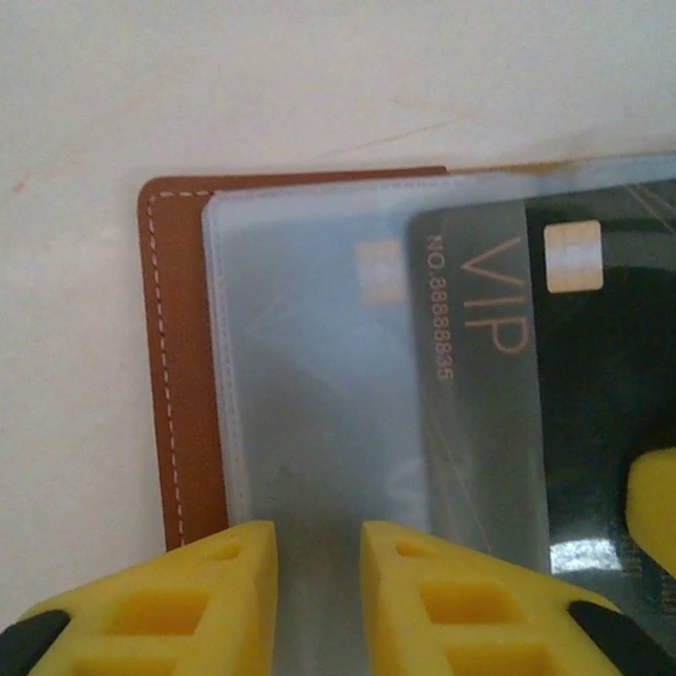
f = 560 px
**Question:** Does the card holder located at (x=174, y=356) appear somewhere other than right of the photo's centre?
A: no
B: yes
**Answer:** B

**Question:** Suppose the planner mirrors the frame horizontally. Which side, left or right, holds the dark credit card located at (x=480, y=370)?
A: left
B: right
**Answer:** A

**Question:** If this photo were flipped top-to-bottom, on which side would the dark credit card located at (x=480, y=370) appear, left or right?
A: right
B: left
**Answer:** A

